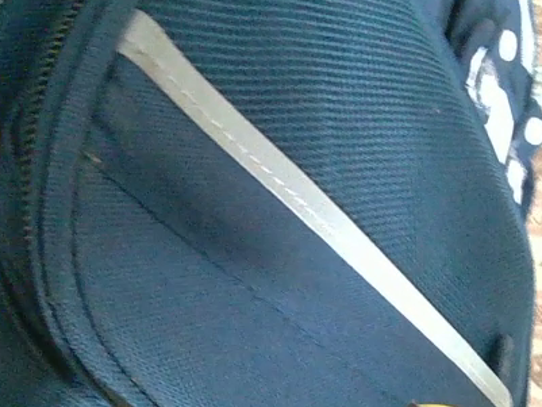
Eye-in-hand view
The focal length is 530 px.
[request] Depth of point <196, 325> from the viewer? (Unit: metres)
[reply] Depth: 0.108 meters.
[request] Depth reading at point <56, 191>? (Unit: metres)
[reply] Roughly 0.092 meters.
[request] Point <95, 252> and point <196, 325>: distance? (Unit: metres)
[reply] They're about 0.026 meters apart.
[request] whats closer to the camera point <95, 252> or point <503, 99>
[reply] point <95, 252>
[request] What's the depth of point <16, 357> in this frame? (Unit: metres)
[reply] Close to 0.097 meters.
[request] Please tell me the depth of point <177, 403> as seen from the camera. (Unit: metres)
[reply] Its depth is about 0.102 meters.
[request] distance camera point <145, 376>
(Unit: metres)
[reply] Somewhere near 0.099 meters.
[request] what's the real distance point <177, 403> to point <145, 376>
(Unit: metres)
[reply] approx 0.009 meters
